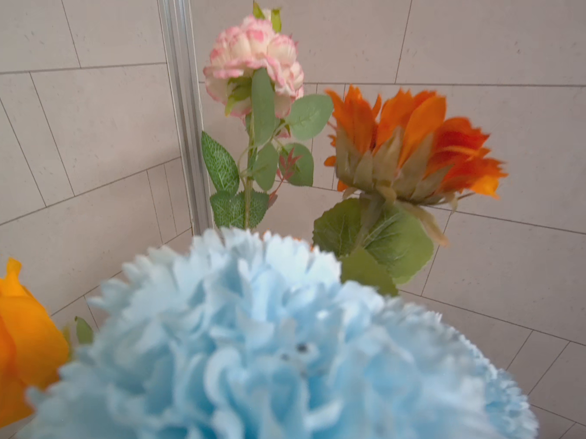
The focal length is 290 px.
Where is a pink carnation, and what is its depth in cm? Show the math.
Position in the image: (248, 49)
Endpoints: (211, 53), (303, 76)
Size in pixels = √((303 − 211)² + (76 − 53)²) = 95 px
Actual size ≈ 7.1 cm
Depth = focal length × actual size ÷ size in pixels = 290 × 7.1 ÷ 95 = 21.7 cm
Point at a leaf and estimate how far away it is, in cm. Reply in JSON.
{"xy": [222, 169], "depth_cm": 22.9}
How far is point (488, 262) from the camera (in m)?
0.378
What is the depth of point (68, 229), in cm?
39.1
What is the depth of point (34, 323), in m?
0.122
